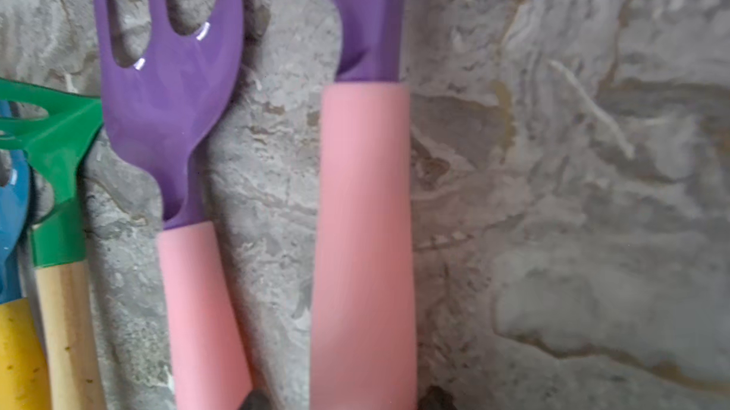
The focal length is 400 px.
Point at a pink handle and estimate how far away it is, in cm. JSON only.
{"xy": [362, 384], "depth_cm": 8.1}
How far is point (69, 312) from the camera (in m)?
0.164
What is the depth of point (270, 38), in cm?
11.9
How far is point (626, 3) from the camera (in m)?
0.076
